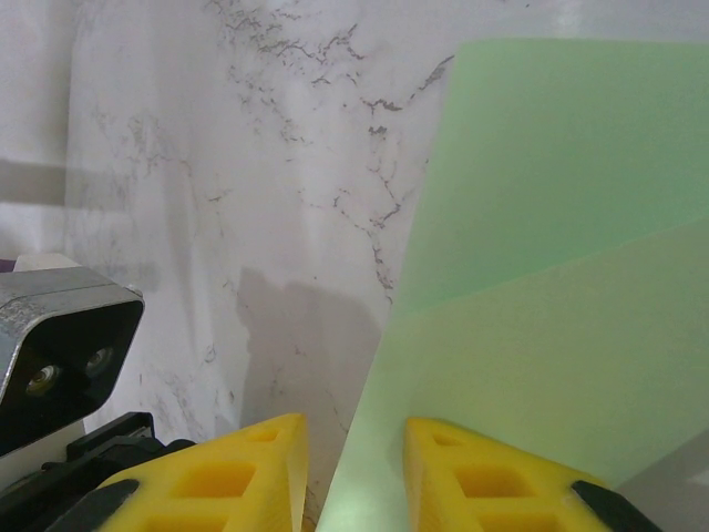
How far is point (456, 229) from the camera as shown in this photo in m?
0.095

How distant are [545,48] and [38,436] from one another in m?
0.155

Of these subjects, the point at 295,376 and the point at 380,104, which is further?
the point at 295,376

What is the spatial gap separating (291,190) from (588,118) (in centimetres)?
9.6

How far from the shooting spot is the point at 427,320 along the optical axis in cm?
10.1

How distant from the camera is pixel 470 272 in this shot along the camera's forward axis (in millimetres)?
92

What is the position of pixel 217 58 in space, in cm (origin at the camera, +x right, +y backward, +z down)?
(-6.2, -19.5, -9.5)

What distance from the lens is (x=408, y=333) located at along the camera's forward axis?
105 millimetres

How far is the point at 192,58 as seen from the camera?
218 millimetres

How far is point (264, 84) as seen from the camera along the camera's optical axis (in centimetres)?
16.4

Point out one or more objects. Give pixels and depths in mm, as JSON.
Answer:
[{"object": "paper", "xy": [554, 277], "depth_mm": 78}]

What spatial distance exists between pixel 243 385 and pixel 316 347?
0.055m

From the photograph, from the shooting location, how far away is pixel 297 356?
0.479 feet

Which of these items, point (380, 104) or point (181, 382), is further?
point (181, 382)

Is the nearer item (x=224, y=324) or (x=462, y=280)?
(x=462, y=280)

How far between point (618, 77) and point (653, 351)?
0.148ft

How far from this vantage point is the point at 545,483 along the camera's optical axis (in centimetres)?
6.3

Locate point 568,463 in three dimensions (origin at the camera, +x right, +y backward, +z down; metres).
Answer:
(0.037, -0.075, 0.034)
